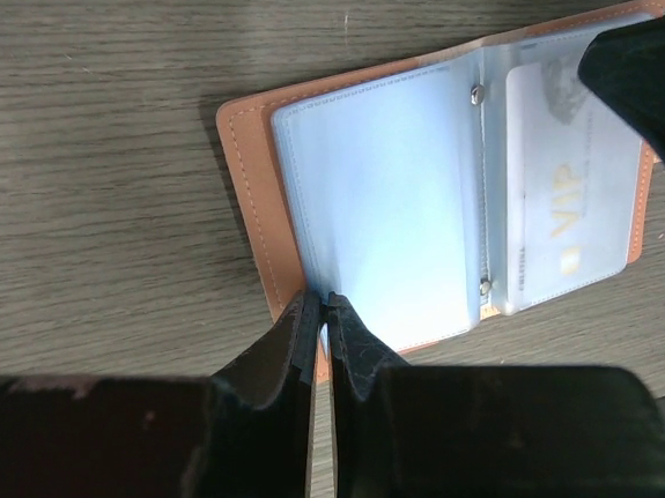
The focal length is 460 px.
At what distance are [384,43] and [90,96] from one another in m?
0.080

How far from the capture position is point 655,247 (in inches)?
8.13

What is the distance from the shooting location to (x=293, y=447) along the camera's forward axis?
60 millimetres

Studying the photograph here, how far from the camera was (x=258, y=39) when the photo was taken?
0.119 meters

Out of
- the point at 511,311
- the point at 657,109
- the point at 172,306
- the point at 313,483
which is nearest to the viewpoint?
the point at 657,109

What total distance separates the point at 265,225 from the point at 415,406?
0.353 feet

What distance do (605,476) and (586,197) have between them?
6.06 inches

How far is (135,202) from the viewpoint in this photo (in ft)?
0.409

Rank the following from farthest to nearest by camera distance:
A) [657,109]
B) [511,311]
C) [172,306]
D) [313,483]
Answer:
[313,483] > [511,311] > [172,306] > [657,109]

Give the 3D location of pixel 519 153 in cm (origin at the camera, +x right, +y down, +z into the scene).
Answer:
(6.0, -3.1, 14.5)

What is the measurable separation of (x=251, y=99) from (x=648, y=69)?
3.79 inches

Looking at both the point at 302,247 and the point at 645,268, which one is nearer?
the point at 302,247

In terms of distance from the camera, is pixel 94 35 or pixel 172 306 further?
pixel 172 306

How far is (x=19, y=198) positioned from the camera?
115 millimetres

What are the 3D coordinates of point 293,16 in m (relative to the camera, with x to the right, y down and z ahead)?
(-0.010, -0.062, 0.120)

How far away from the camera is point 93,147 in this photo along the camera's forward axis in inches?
4.57

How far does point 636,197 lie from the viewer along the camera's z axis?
6.79 inches

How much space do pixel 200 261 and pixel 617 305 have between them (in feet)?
0.630

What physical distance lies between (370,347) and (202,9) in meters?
0.092

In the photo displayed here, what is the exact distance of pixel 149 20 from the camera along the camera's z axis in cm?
11.0

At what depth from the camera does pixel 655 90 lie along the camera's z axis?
10.5 centimetres

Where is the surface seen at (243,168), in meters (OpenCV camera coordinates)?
(-0.025, -0.023, 0.127)

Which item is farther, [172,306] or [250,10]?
[172,306]
